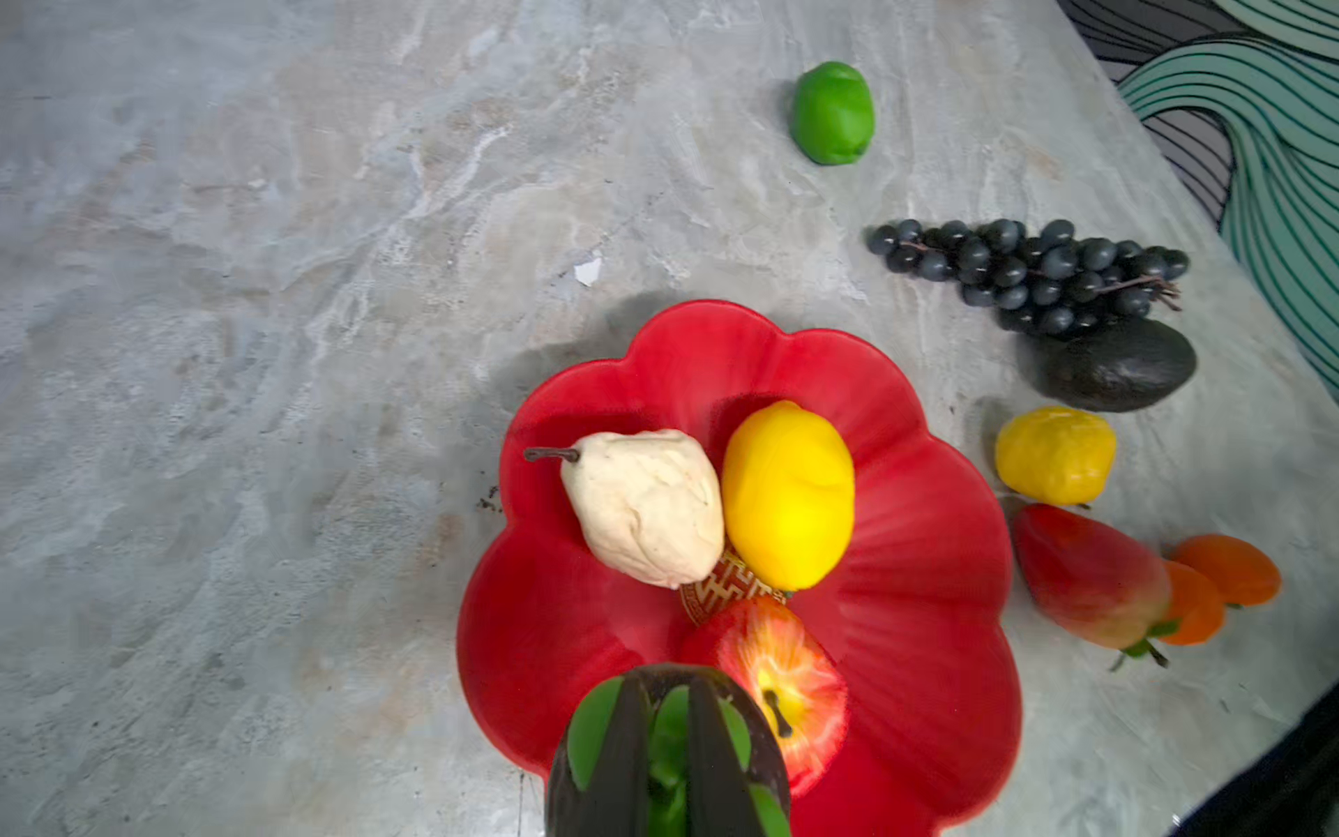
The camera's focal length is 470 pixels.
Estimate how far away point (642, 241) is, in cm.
30.4
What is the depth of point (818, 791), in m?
0.211
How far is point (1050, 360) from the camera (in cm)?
33.0
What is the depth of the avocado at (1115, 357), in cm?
27.9
